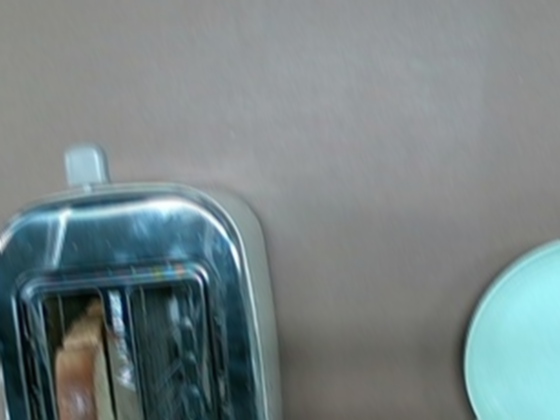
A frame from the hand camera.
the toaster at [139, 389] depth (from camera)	41.3 centimetres.
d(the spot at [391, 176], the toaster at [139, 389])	27.5 centimetres.
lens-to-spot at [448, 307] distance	57.9 centimetres.
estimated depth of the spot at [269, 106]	58.1 centimetres.
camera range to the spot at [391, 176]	57.8 centimetres.
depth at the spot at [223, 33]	58.1 centimetres.
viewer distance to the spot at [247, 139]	58.3 centimetres.
